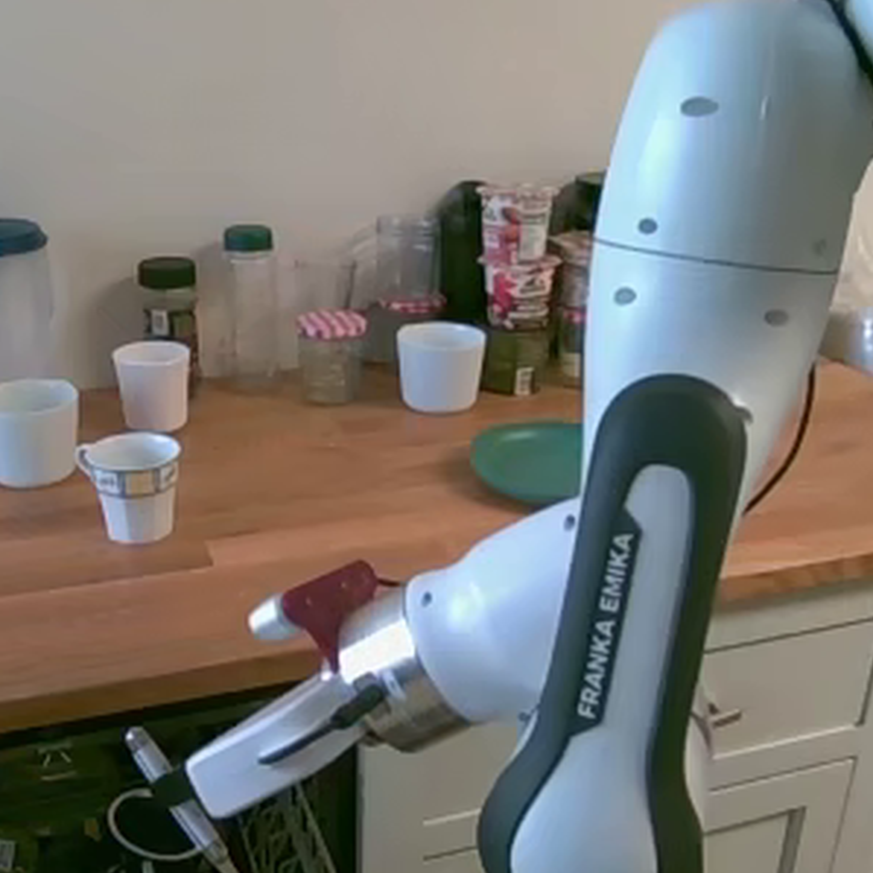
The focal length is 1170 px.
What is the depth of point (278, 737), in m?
0.580
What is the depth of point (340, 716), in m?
0.575
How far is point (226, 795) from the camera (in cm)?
59.1
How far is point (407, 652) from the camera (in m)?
0.601
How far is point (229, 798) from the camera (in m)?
0.590
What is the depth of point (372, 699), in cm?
61.0
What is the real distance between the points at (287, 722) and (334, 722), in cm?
2.5
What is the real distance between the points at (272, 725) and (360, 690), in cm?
5.2
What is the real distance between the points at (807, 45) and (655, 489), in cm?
18.6
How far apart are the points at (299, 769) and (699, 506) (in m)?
0.235
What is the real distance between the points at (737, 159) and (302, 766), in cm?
34.1
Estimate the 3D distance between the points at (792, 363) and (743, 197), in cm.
7.6
